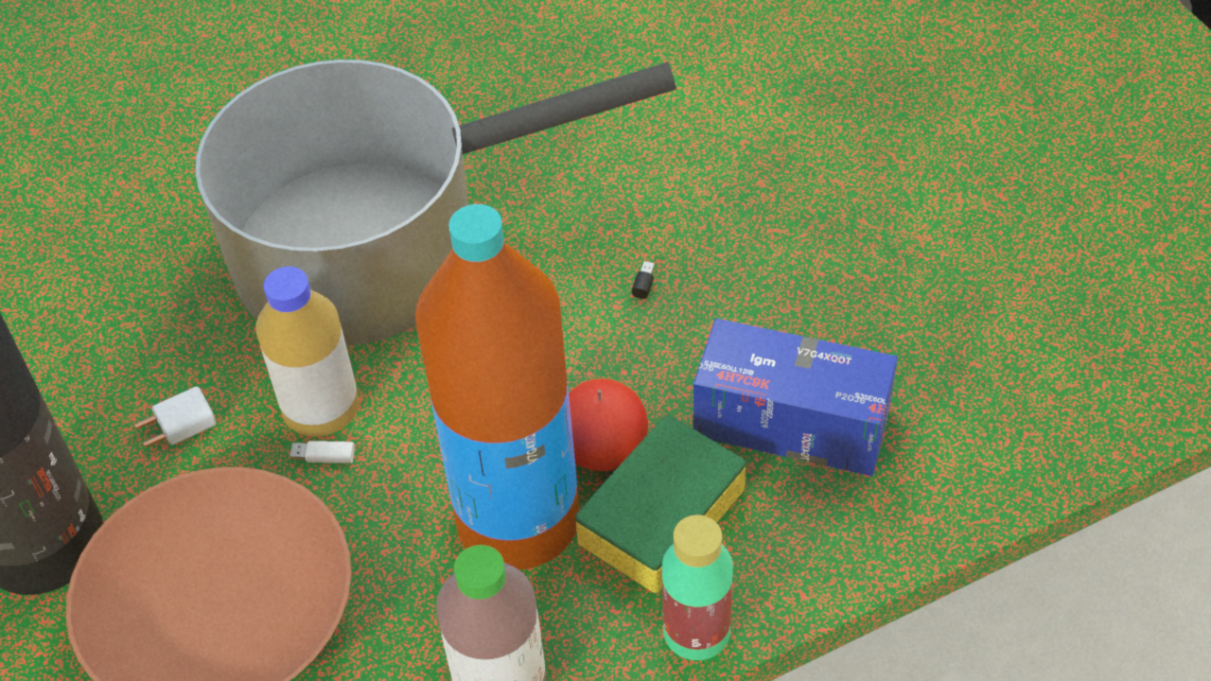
Looking at this photo, is the spot at (590, 44) farther from the camera than the bowl located at (210, 582)?
Options: No | Yes
Yes
What's the range from the camera to the bottle located at (500, 393)?
Options: 3 feet | 2 feet
3 feet
Say how far the bowl located at (210, 582) is from the bottle located at (500, 393). Round it.
1 foot
Estimate depth: the USB stick located at (324, 452).
Options: 2 feet | 1 foot | 4 feet
4 feet
